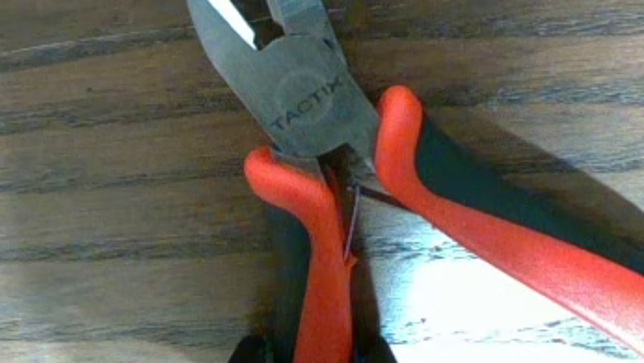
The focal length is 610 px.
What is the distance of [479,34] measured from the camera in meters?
0.080

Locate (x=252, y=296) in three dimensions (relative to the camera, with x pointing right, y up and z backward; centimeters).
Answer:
(-1.1, -1.8, -9.5)

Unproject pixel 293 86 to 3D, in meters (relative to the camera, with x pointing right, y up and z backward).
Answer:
(-0.004, 0.013, -0.081)

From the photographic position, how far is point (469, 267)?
0.091m

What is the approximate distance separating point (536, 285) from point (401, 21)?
0.042m

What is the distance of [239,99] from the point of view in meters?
0.084

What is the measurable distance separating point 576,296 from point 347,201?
0.035m

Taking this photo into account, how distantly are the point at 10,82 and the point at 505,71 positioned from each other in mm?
69

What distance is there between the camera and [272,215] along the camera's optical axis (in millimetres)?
88

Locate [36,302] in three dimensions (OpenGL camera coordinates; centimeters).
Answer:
(-4.5, -1.9, -9.6)

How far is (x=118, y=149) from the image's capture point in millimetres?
87

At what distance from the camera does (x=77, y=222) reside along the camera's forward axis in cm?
9.1

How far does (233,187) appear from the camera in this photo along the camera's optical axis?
88mm

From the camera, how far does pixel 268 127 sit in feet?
0.273

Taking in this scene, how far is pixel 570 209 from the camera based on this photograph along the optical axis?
0.089 m

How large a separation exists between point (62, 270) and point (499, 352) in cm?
6.9
